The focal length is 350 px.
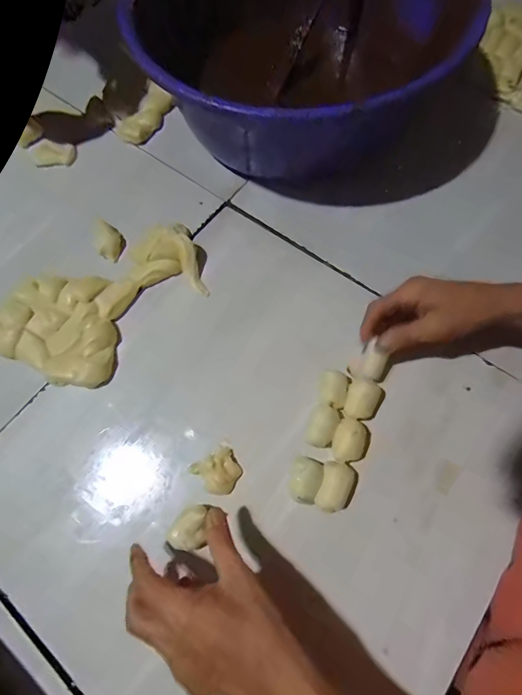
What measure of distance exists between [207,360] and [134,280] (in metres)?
0.14

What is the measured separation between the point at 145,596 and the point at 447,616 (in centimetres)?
29.2

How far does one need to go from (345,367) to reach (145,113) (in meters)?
0.49

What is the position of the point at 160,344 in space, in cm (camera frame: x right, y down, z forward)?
(-13.4, -0.4, 47.0)

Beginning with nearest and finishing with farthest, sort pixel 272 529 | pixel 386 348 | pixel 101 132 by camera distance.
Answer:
pixel 386 348
pixel 272 529
pixel 101 132

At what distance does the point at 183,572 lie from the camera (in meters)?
0.34

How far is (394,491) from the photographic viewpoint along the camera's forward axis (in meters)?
0.41

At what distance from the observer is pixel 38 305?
0.45 m

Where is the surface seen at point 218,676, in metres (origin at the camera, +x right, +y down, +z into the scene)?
(-0.029, 0.227, 0.244)

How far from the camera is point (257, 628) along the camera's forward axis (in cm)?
25.1

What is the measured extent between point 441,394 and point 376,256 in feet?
1.00

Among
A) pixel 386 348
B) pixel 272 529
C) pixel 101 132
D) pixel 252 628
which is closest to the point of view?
pixel 252 628

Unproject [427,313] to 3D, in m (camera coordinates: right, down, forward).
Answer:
(0.163, -0.033, 0.348)

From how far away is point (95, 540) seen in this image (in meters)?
0.43

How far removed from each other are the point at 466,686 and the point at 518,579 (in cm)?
10.4

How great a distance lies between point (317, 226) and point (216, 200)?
20.2 cm

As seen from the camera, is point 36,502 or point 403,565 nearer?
point 403,565

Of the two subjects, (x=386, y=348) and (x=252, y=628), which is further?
(x=386, y=348)

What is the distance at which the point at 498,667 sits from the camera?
287 millimetres

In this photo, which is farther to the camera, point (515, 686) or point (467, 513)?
point (467, 513)

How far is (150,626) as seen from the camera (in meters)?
0.27

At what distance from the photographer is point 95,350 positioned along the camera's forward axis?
420 mm

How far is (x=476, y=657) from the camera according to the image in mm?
309
